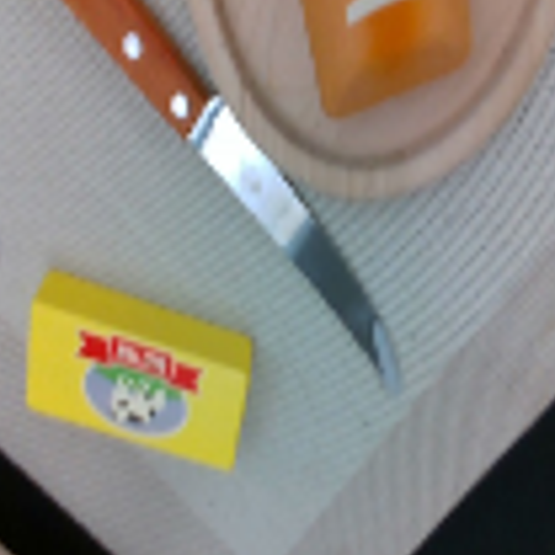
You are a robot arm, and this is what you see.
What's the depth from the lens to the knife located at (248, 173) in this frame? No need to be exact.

I'd estimate 0.25 m.

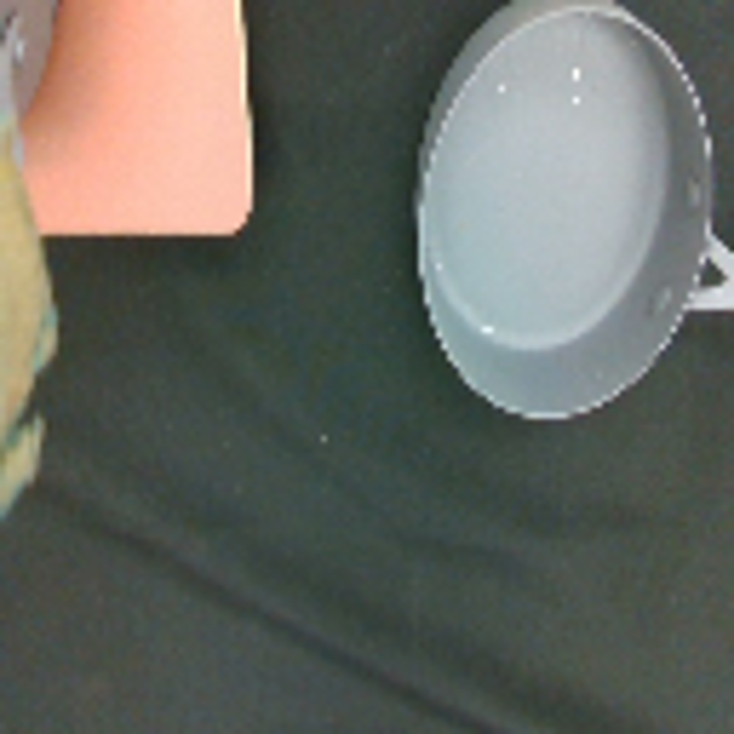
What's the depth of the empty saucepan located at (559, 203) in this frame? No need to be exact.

I'd estimate 0.30 m.

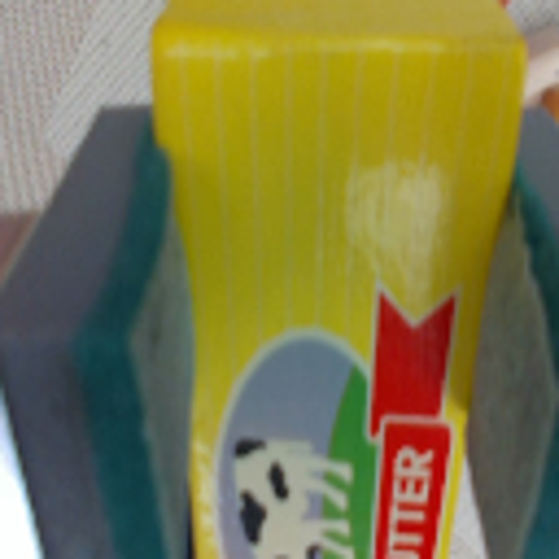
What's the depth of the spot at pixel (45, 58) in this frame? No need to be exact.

I'd estimate 0.20 m.

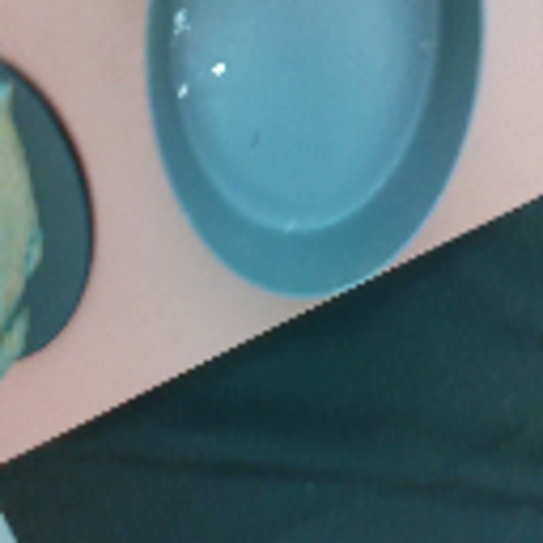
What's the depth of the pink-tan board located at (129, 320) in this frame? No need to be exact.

I'd estimate 0.28 m.

